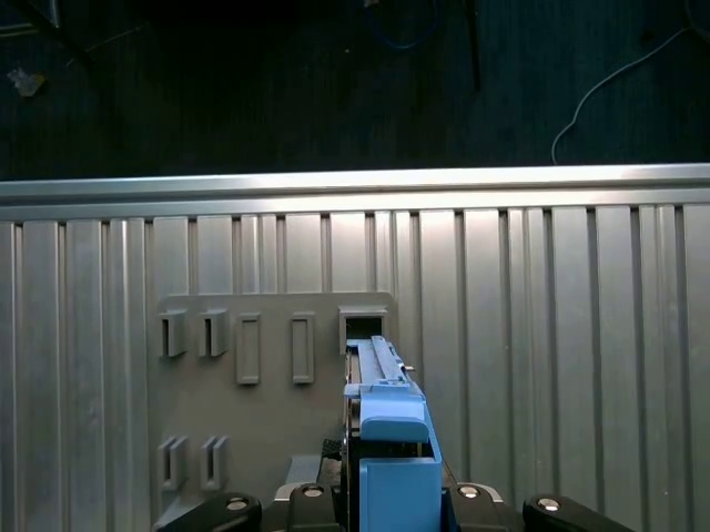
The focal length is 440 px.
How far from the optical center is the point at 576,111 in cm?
121.5

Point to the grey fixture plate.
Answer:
(276,421)

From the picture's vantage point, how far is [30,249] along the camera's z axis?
39.2 cm

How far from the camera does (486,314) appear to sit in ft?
1.281

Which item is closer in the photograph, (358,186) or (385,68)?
(358,186)

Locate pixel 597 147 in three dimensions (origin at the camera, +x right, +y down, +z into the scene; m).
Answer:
(0.674, -0.345, 1.213)

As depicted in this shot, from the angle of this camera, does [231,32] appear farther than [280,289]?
Yes

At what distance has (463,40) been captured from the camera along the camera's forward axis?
121.9cm

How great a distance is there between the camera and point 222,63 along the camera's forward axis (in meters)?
1.221

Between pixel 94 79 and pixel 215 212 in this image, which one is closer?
pixel 215 212

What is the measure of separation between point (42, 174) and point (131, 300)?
111.1 cm

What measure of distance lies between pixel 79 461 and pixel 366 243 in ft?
1.063

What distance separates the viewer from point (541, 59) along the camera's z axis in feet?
3.998

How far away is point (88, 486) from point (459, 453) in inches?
13.14

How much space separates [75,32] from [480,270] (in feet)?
4.602

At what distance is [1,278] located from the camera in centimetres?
39.1

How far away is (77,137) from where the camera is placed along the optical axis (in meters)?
1.219

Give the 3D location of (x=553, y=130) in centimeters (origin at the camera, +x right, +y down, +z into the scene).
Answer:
(55.0, -39.4, 121.4)
